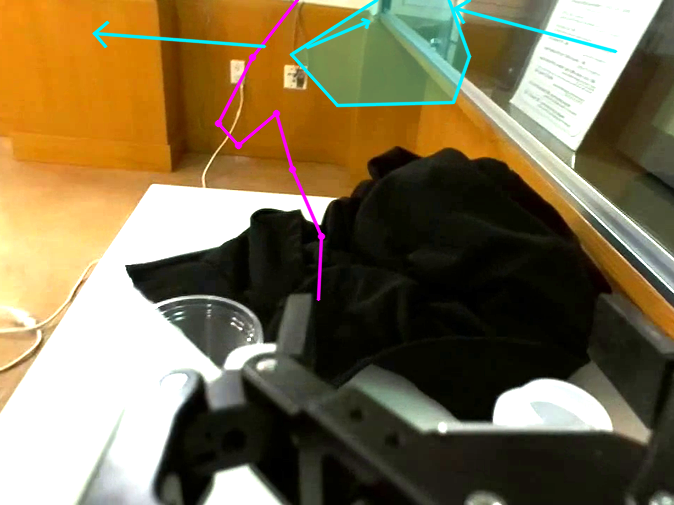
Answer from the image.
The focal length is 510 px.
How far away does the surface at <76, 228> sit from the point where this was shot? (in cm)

221 cm.

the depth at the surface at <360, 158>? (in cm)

330 cm.

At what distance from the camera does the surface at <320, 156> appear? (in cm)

330 cm.

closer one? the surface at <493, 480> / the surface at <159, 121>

The surface at <493, 480>.

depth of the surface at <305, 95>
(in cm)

308 cm.

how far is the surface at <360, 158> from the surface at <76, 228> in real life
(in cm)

173 cm.

